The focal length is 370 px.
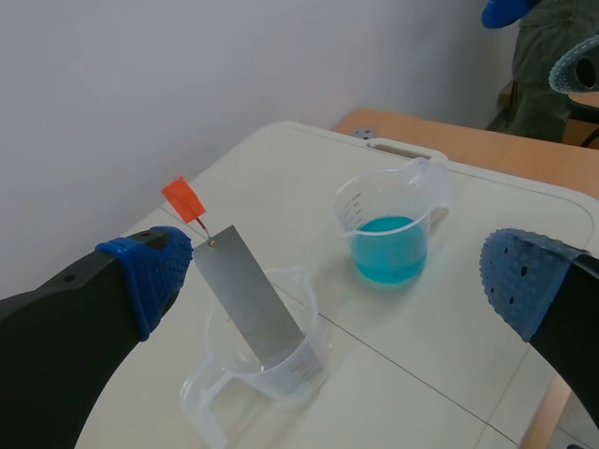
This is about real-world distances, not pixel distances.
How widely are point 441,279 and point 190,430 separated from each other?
0.278m

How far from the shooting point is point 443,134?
0.892 metres

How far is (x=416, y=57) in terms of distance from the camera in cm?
122.6

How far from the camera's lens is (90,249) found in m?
0.678

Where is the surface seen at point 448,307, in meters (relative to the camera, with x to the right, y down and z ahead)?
(0.137, 0.071, 0.344)

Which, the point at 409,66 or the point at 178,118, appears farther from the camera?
the point at 409,66

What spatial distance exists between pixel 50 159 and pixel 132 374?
40.3cm

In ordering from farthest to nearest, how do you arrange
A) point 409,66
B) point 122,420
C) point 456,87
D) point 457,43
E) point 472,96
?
point 472,96 > point 456,87 > point 457,43 > point 409,66 > point 122,420

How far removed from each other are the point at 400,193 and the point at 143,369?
0.332 metres

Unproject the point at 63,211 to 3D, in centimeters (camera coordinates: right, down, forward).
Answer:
(-41.1, -3.5, 62.6)

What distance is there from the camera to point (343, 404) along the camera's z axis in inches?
12.26

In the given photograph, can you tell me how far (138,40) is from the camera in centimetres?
62.0

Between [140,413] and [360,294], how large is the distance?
0.248 meters

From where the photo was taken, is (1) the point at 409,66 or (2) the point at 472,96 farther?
(2) the point at 472,96

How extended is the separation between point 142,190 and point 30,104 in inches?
8.78

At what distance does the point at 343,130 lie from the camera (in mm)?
1043

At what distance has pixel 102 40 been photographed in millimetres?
583

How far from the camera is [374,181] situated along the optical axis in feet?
1.265

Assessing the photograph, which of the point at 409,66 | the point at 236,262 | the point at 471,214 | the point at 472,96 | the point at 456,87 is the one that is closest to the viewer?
the point at 236,262

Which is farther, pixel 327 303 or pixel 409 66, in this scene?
pixel 409 66

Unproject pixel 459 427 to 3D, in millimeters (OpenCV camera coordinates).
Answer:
(118, 148, 275)

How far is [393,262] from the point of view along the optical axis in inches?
13.82

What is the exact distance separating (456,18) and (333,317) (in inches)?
54.96
